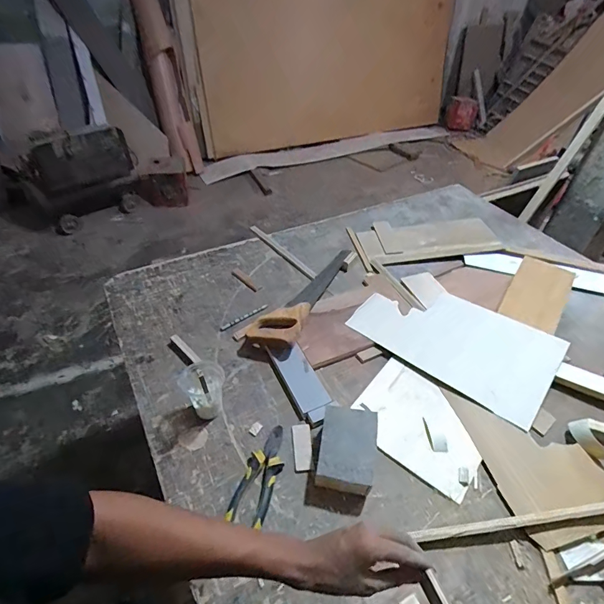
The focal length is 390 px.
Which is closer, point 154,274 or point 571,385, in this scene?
point 571,385

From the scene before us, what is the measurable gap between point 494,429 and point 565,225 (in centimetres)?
132.1

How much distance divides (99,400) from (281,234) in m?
1.091

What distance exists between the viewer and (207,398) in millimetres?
663

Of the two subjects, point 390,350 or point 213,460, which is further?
point 390,350

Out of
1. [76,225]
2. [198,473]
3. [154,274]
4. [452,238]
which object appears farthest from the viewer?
[76,225]

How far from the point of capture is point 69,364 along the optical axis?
1.764 meters

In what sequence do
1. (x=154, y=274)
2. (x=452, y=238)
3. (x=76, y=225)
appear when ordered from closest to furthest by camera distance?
(x=154, y=274)
(x=452, y=238)
(x=76, y=225)

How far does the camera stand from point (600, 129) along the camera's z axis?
54.77 inches

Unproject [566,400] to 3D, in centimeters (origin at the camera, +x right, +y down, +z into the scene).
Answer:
(50.6, 18.7, 74.9)

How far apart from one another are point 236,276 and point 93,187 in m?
1.958

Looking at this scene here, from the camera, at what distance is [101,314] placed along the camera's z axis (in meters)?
1.968

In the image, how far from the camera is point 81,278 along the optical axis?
2114 millimetres

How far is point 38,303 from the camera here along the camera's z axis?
205.1 centimetres

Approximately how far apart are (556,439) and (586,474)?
0.063 metres

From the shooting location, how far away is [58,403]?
1.611 meters

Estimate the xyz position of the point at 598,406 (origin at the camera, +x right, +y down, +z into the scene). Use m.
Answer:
(0.559, 0.197, 0.741)

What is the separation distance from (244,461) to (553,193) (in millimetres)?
1793

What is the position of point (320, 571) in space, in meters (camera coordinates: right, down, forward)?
(0.019, 0.276, 0.401)

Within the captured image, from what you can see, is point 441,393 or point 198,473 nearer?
point 198,473

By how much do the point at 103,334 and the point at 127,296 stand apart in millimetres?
1095

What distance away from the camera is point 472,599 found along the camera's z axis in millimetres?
522

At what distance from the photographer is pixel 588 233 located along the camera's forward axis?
1559 millimetres
